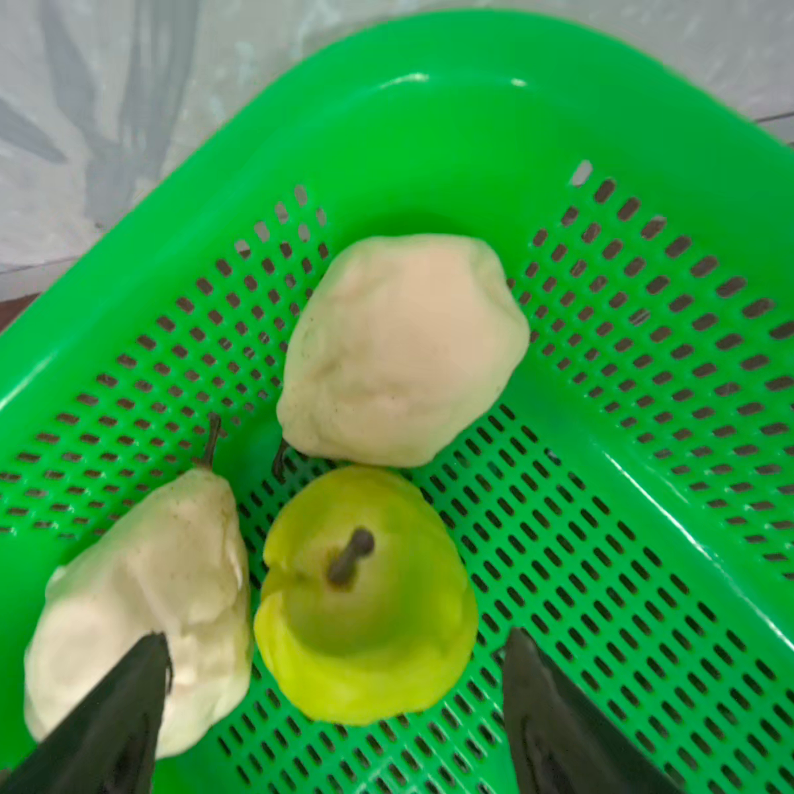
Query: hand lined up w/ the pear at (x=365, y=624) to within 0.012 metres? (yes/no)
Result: no
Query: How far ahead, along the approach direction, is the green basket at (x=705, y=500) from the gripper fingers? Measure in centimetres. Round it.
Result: 6 centimetres
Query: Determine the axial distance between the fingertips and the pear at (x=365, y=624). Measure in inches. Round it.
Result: 1 inch
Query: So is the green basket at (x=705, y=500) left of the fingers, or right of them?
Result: right
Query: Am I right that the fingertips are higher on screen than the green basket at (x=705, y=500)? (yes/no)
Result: no
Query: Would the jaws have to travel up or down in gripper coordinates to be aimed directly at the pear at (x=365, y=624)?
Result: down
